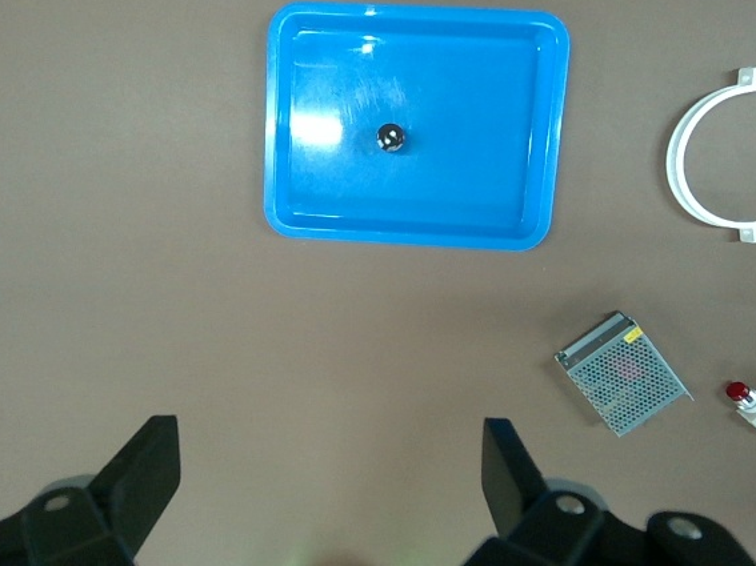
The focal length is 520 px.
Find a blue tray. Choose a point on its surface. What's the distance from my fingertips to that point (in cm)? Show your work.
Where the fingertips would meet: at (330, 447), depth: about 16.4 cm
Blue tray: at (470, 80), depth: about 60.0 cm
Forward = object depth - fingertip depth = 60.0 - 16.4 = 43.6 cm
Right of the fingertips: about 13.5 cm
Down from the fingertips: about -26.2 cm
Distance = sqrt(forward^2 + right^2 + down^2) = sqrt(43.6^2 + 13.5^2 + (-26.2)^2) = 52.6 cm
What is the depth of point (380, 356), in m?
0.662
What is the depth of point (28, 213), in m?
0.652
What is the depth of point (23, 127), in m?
0.634
